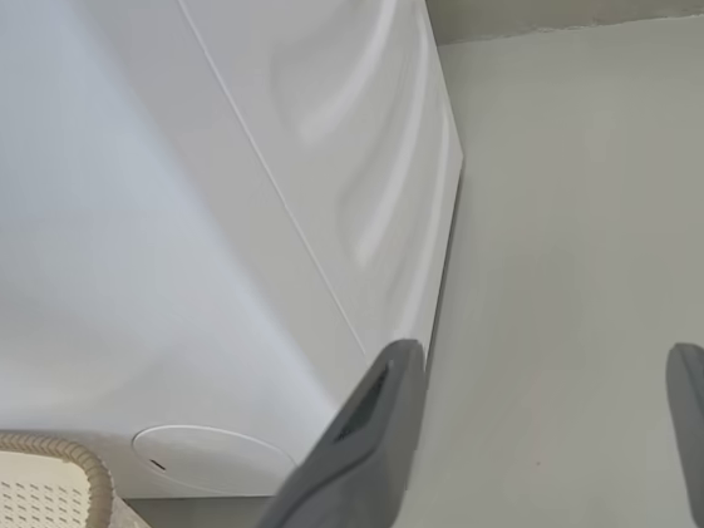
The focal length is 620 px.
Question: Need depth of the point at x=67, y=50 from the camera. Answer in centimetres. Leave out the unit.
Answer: 21.8

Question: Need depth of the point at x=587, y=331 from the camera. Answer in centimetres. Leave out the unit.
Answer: 47.3

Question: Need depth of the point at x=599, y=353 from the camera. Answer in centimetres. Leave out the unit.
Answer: 45.5

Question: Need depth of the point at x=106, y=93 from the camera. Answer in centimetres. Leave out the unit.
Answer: 22.7

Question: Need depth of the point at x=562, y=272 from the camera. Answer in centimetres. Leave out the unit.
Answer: 52.9

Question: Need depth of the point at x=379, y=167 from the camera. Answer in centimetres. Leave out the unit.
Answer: 43.4

